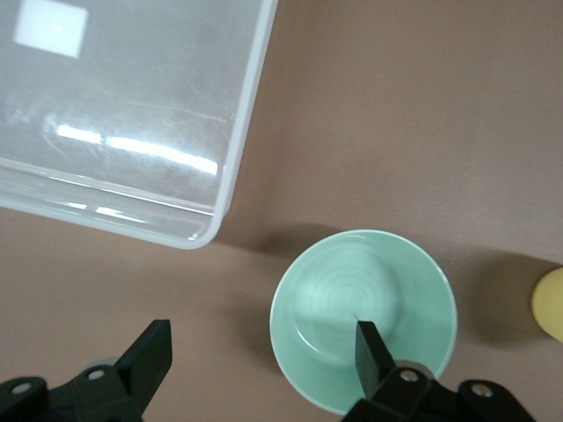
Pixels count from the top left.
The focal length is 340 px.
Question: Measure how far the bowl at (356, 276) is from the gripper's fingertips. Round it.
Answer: 5 inches

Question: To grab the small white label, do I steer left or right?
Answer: Left

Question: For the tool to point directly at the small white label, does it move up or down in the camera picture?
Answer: Up

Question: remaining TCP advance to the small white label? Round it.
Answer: 4 inches

